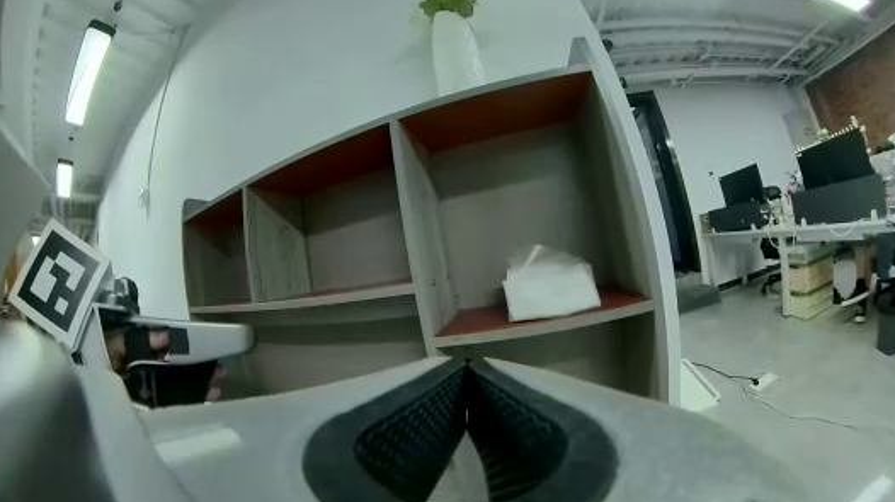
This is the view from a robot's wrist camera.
the pack physical width - 10.2 cm
